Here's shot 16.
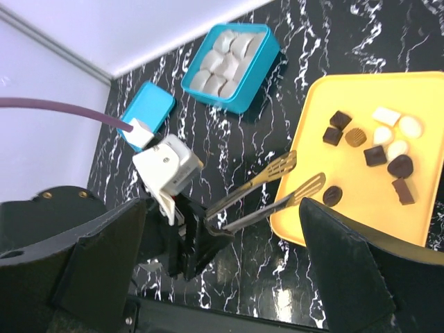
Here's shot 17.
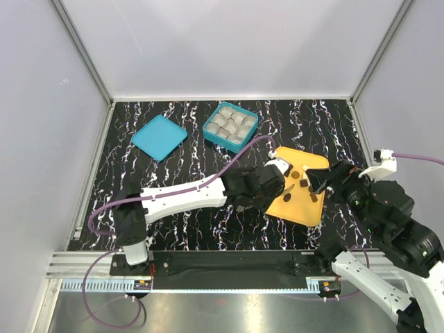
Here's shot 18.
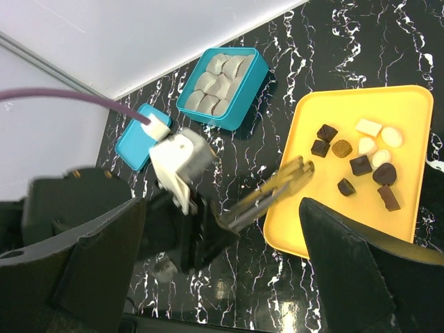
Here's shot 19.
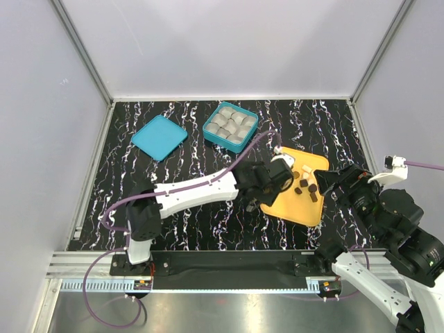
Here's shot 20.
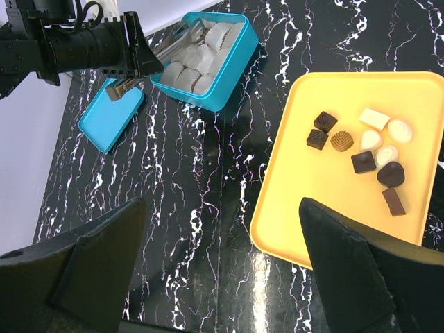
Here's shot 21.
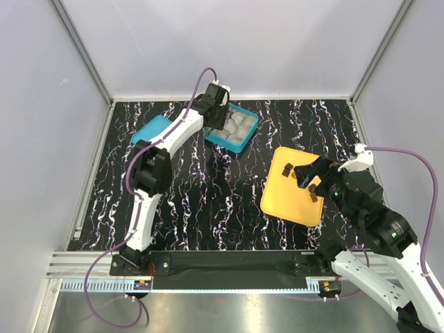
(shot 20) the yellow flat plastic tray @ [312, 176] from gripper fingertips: 301mm
